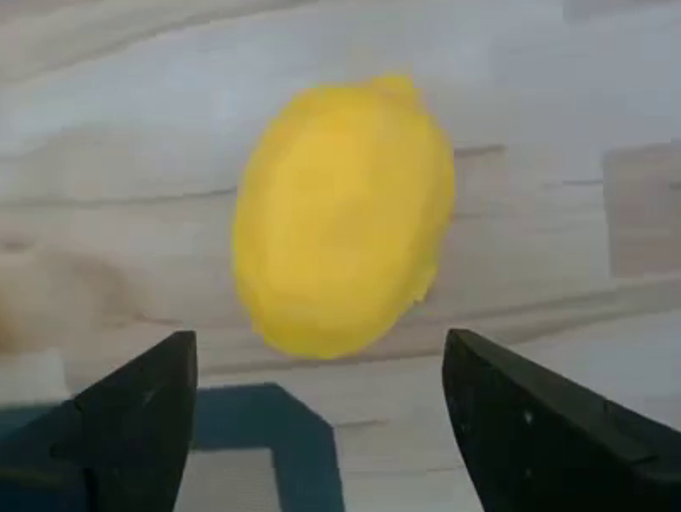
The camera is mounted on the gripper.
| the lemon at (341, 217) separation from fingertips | 5.0 cm |
